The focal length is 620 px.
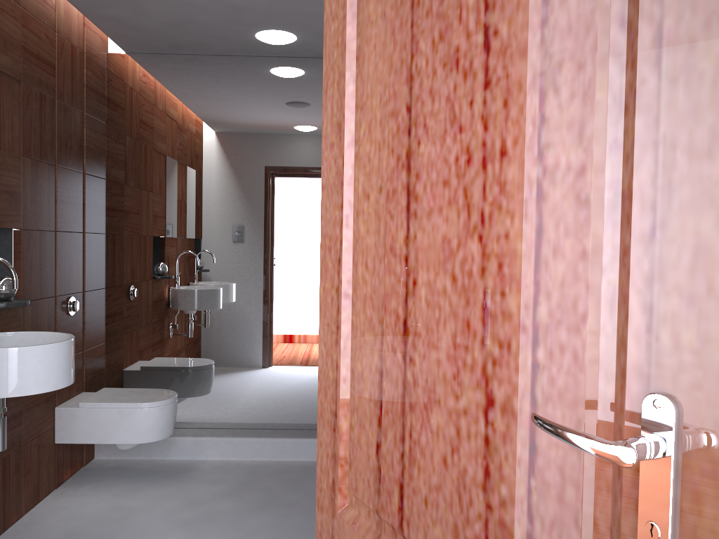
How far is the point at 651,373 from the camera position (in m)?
0.44

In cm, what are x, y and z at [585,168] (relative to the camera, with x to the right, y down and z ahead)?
(18, -8, 50)

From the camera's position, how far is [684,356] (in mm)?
420

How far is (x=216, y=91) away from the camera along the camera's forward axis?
362cm

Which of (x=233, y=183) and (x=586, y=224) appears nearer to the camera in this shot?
(x=586, y=224)

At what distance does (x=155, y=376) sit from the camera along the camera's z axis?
3669 mm

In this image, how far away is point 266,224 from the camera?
3651 mm

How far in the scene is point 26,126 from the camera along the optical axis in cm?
272

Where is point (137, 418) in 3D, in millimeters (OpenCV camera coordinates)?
(-1089, 731, 3052)

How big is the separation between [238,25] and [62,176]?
115 cm

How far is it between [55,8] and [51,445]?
2.10 metres

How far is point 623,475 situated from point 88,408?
3.04m

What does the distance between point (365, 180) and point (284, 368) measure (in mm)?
2951

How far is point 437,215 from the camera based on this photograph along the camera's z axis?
70 centimetres

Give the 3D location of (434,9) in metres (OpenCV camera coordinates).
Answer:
(0.09, -0.29, 0.70)

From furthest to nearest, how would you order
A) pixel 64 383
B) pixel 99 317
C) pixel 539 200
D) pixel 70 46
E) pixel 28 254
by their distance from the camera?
pixel 99 317, pixel 70 46, pixel 28 254, pixel 64 383, pixel 539 200

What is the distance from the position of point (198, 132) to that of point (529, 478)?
340 centimetres

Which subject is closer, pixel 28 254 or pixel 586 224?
pixel 586 224

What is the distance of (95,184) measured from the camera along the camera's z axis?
3.47 metres

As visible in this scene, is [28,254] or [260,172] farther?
[260,172]

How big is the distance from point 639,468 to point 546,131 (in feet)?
0.93

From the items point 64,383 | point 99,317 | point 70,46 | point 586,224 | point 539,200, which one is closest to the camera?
point 586,224

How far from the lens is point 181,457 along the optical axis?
3529mm
